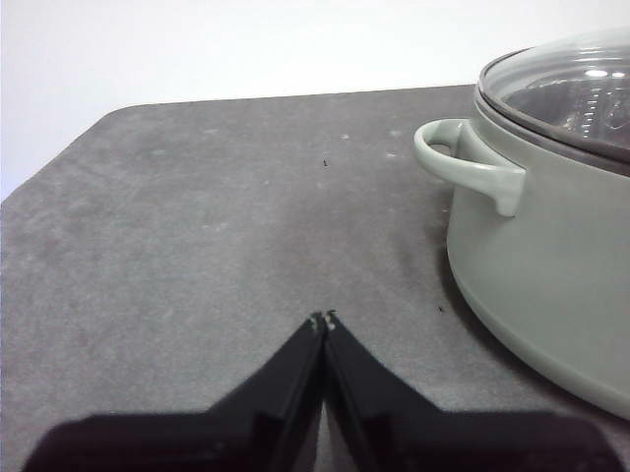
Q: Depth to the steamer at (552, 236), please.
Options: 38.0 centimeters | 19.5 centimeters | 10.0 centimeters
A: 19.5 centimeters
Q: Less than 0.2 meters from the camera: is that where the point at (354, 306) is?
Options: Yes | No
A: No
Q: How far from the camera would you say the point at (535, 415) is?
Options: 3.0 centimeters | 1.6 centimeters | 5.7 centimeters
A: 5.7 centimeters
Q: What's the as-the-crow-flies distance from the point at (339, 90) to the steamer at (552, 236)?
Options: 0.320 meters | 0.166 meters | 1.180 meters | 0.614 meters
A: 0.614 meters
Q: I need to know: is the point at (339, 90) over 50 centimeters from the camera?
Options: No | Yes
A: Yes
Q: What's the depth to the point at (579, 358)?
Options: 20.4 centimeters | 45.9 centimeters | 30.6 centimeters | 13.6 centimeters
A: 20.4 centimeters
